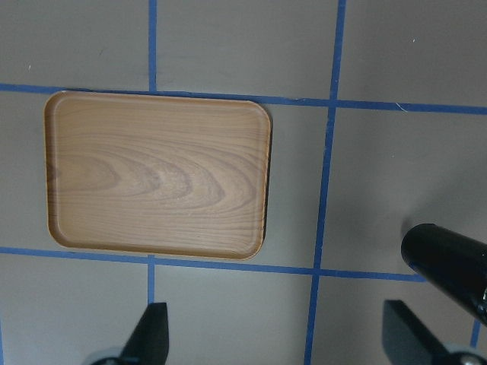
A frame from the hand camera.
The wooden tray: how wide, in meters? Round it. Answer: Probably around 0.31m.
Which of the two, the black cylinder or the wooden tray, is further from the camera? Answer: The wooden tray is the farther one.
